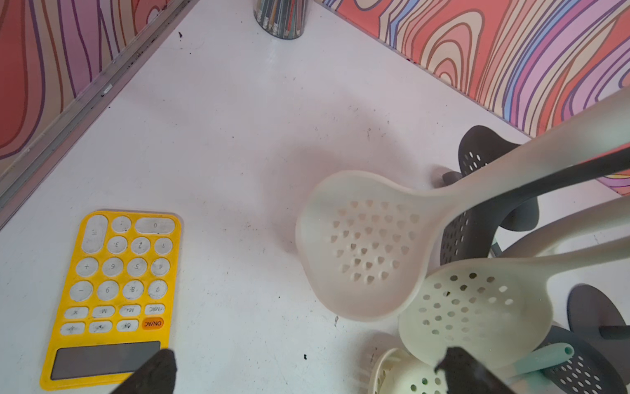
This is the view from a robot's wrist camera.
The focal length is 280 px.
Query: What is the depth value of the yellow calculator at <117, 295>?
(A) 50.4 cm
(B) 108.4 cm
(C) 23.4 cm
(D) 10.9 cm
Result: (C)
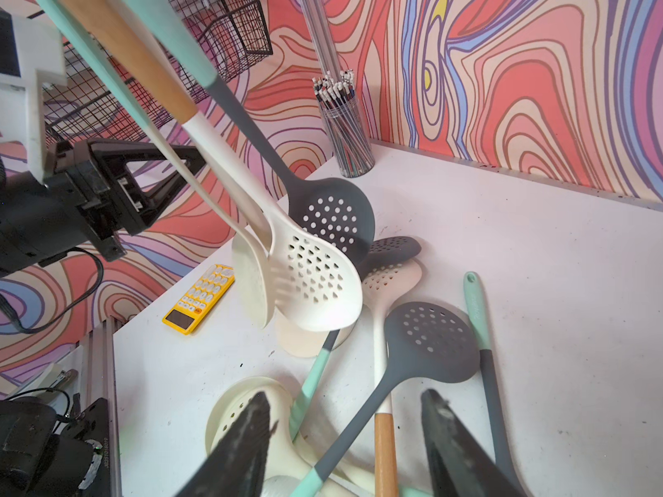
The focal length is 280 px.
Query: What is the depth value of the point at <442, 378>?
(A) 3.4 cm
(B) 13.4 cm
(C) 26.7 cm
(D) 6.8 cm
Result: (C)
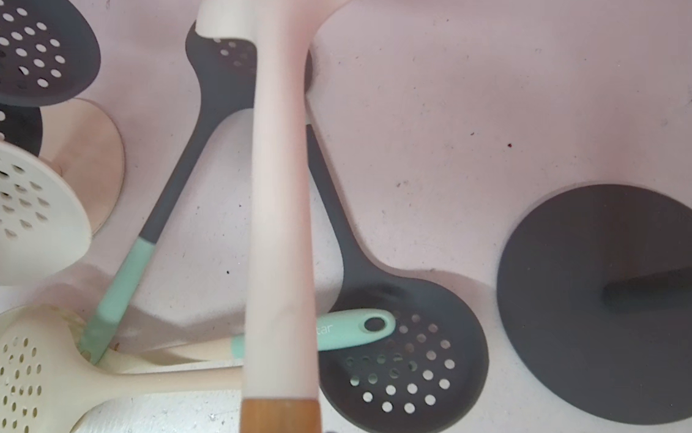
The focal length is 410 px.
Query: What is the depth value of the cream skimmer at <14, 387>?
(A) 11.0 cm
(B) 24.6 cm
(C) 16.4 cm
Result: (B)
